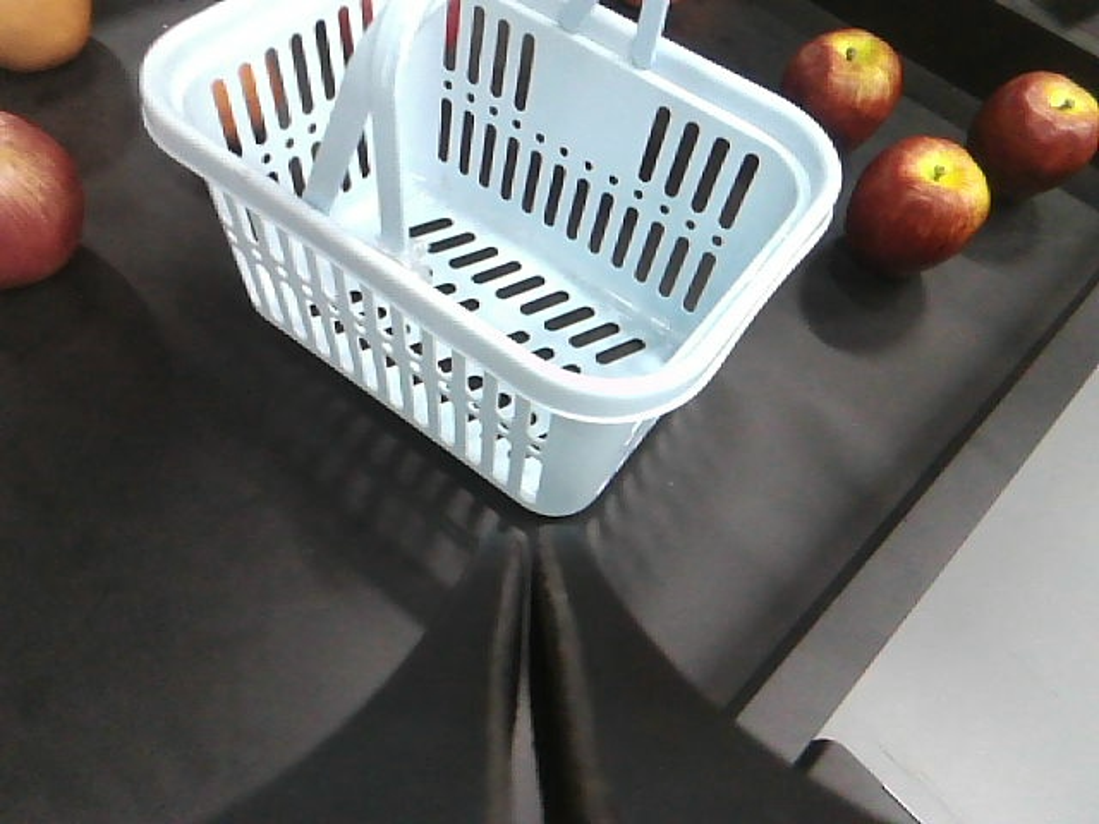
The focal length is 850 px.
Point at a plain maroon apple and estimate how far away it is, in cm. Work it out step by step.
Location: (1036, 127)
Endpoints: (1008, 81), (1064, 181)
Span in pixels = sqrt((1064 - 1008)**2 + (181 - 81)**2) = 115 px
Real span ~ 7.5 cm
Distance = focal length * real span / span in pixels = 850 * 7.5 / 115 = 55.4 cm
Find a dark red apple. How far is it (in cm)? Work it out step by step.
Location: (917, 206)
Endpoints: (871, 162), (958, 250)
Span in pixels = sqrt((958 - 871)**2 + (250 - 162)**2) = 124 px
Real span ~ 7.2 cm
Distance = focal length * real span / span in pixels = 850 * 7.2 / 124 = 49.4 cm
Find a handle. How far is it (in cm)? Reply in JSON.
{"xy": [649, 30], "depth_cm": 39.2}
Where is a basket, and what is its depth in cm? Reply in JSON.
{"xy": [524, 215], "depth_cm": 51.5}
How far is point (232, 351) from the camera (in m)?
0.463
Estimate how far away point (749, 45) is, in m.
0.687
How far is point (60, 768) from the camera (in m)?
0.342
